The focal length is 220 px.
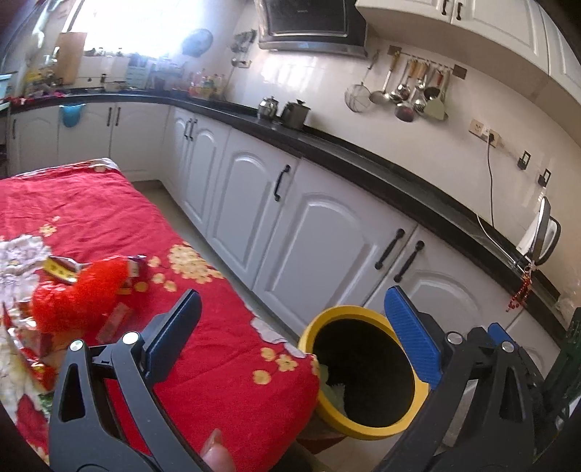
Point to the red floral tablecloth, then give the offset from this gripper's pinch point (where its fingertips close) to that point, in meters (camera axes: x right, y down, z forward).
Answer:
(225,367), offset (-0.067, 0.107, 0.063)

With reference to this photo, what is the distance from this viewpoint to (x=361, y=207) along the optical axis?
570 millimetres

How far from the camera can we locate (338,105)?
110.5 centimetres

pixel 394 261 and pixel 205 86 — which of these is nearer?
pixel 394 261

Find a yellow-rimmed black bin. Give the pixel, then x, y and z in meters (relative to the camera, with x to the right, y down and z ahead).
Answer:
(363, 374), at (0.176, 0.350, 0.441)

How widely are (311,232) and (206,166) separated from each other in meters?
0.661

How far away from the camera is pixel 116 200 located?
1.133ft

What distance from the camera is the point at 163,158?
1.403 m

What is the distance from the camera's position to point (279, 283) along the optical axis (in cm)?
81.8

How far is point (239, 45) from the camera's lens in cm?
148.4

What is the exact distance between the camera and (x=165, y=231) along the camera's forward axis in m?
0.334

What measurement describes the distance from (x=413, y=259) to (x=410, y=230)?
7.3 cm

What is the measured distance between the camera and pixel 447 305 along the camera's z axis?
0.446 metres

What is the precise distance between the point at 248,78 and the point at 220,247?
54.87 inches

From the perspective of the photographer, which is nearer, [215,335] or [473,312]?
[215,335]

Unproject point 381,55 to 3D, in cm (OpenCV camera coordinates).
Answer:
(49.3, -95.5, 86.4)

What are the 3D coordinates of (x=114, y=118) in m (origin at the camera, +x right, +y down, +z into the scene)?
(-1.146, -0.728, 0.973)

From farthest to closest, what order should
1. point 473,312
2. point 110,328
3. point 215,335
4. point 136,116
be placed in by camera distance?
1. point 136,116
2. point 473,312
3. point 215,335
4. point 110,328

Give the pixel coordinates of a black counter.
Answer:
(363, 159)

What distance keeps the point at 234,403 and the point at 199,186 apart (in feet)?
3.574
